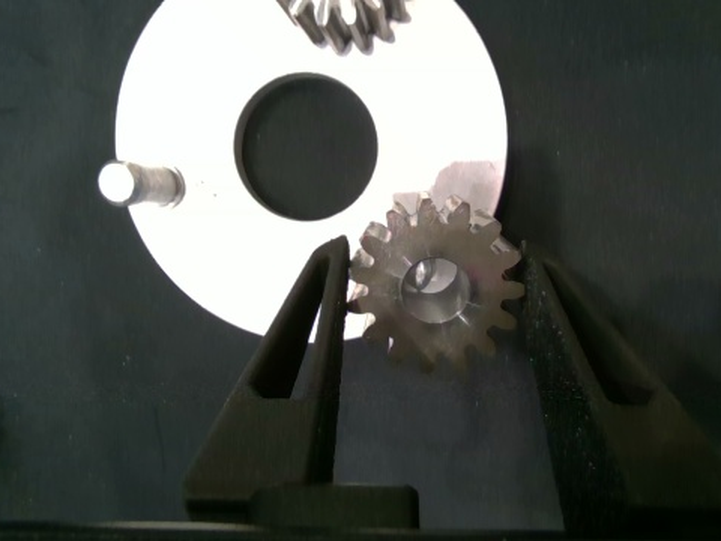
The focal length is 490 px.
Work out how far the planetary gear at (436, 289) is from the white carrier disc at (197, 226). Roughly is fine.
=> roughly 10 cm
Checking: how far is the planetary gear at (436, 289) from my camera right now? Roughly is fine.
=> Around 12 cm.
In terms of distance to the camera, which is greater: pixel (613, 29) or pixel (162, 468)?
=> The more distant is pixel (162, 468).
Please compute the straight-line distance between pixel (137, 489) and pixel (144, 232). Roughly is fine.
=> Estimated: 11 cm.
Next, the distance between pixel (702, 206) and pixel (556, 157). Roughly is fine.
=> Approximately 5 cm.
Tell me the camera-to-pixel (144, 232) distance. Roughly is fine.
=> Close to 18 cm.
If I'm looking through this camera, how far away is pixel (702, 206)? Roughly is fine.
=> 16 cm from the camera.
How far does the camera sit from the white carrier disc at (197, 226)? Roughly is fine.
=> That's 18 cm.
